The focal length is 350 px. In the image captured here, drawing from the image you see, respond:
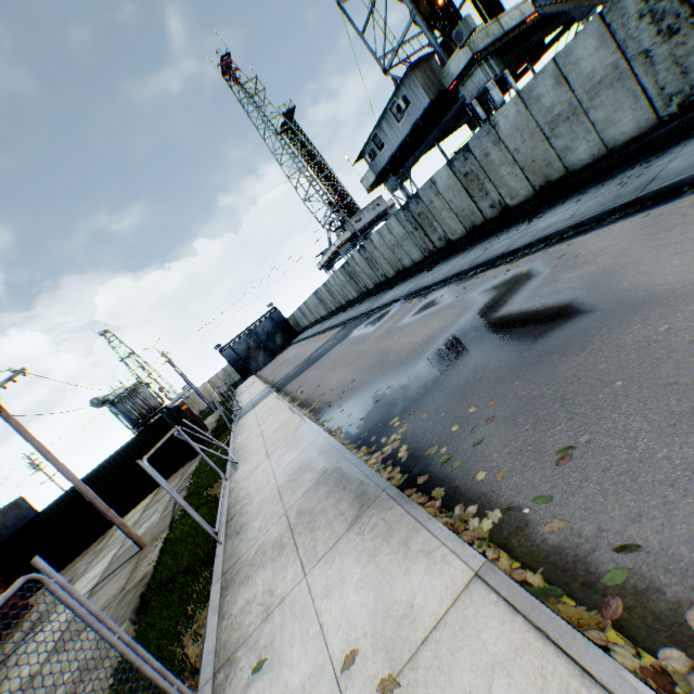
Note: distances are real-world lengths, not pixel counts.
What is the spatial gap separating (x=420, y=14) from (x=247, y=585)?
27.9 meters

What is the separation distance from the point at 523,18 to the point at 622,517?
21857 millimetres

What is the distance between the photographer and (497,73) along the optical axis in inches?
618

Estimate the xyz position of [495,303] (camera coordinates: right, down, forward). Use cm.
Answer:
(344, -102, 806)

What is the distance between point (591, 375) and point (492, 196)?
37.1 feet

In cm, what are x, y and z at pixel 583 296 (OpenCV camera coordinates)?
(380, -81, 556)

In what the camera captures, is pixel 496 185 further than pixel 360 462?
Yes

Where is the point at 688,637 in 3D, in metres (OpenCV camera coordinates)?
(1.82, 1.55, 1.85)

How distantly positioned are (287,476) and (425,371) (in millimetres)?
3645

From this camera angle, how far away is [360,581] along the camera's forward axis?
345 cm

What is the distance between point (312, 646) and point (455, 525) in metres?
1.73

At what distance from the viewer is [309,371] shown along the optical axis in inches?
732

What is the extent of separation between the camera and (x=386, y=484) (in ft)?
14.9

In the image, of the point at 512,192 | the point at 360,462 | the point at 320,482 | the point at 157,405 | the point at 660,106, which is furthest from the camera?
the point at 157,405

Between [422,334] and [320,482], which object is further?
[422,334]

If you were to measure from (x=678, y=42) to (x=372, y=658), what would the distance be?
12.0m

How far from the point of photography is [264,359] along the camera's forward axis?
54.2m

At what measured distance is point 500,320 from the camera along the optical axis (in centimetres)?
702

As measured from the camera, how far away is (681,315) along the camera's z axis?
380 cm

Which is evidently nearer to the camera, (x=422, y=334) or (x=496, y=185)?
(x=422, y=334)

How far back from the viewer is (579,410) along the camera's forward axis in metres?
3.66

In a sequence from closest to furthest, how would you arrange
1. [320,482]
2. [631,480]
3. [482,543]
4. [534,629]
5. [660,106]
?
[534,629], [631,480], [482,543], [320,482], [660,106]

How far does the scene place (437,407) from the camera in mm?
5793
